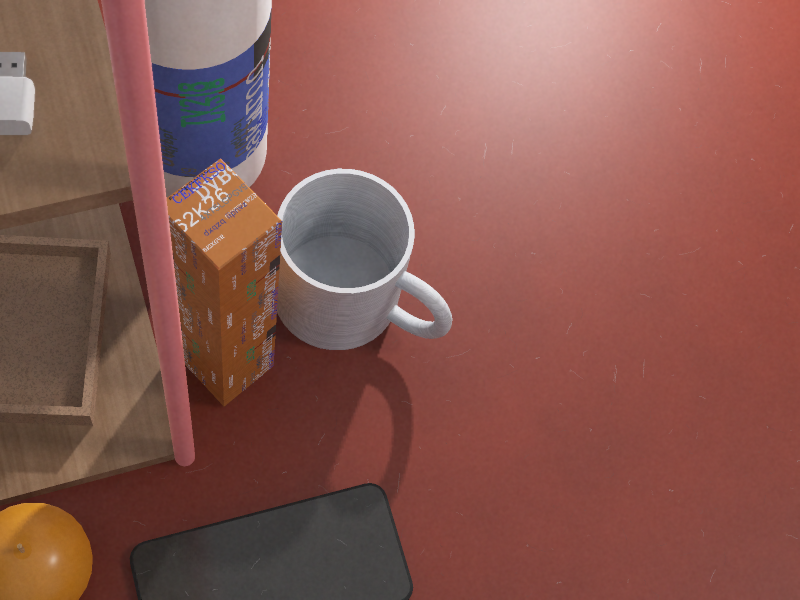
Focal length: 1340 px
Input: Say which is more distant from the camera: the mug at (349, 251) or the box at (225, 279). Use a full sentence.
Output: Measured from the camera, the farther of the mug at (349, 251) and the box at (225, 279) is the mug.
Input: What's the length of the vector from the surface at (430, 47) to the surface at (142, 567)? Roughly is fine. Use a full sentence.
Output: As the crow flies, the surface at (430, 47) to the surface at (142, 567) is 39 centimeters.
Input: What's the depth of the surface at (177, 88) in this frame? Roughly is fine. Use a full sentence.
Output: Looking through the camera, the surface at (177, 88) is about 70 centimeters away.
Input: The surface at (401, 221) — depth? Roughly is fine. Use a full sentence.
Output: Judging by eye, the surface at (401, 221) is 76 centimeters from the camera.
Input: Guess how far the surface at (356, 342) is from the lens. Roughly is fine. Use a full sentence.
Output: From the viewpoint of this photo, the surface at (356, 342) is 79 centimeters away.
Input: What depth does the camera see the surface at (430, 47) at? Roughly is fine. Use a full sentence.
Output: Relative to the camera, the surface at (430, 47) sits at a depth of 89 centimeters.
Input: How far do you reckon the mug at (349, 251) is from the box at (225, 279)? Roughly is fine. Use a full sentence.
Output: The vector from the mug at (349, 251) to the box at (225, 279) has a length of 21 centimeters.
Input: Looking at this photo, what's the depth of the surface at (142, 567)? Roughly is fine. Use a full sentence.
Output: From the viewpoint of this photo, the surface at (142, 567) is 73 centimeters away.
